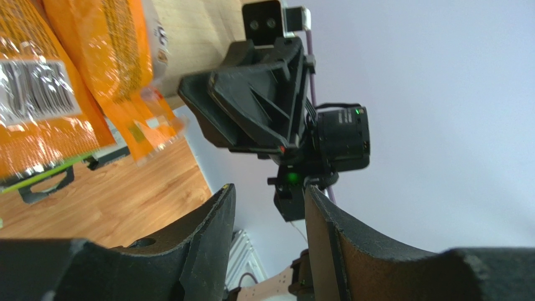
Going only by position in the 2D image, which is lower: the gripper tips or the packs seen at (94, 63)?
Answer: The gripper tips
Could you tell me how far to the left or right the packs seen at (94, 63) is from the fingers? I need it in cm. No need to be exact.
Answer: Left: 7 centimeters
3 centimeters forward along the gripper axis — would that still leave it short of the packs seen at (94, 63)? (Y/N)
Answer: N
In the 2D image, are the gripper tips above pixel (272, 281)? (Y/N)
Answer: Y
